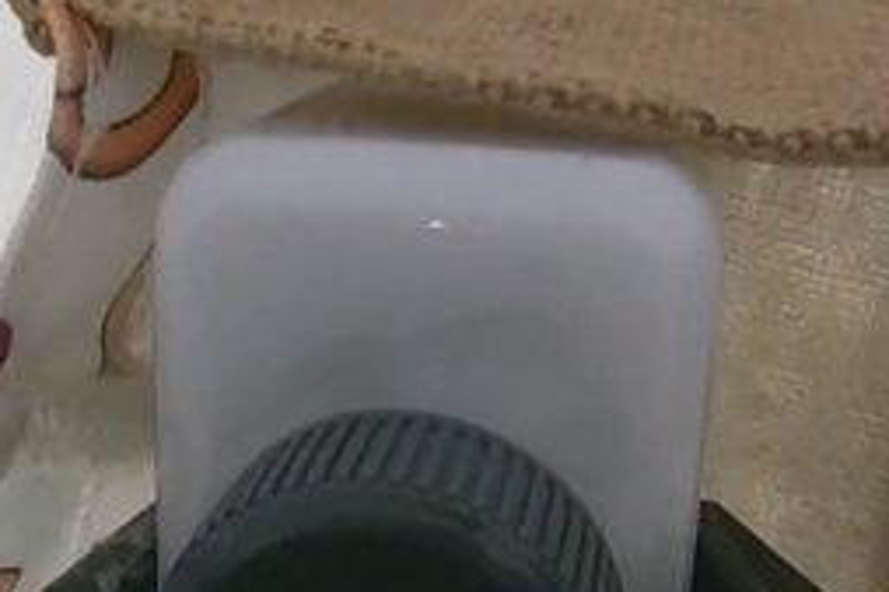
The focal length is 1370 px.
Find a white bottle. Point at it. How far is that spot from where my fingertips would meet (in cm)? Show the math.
Where the fingertips would meet: pixel (436, 529), depth ≈ 14.9 cm
White bottle: pixel (439, 348), depth ≈ 10.4 cm
Forward = object depth - fingertip depth = 10.4 - 14.9 = -4.5 cm
Right of the fingertips ≈ 0.1 cm
Down from the fingertips ≈ -1.9 cm
Total distance = sqrt(forward^2 + right^2 + down^2) = sqrt((-4.5)^2 + 0.1^2 + (-1.9)^2) = 4.9 cm
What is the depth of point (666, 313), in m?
0.104
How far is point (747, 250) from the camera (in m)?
0.257
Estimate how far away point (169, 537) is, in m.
0.113
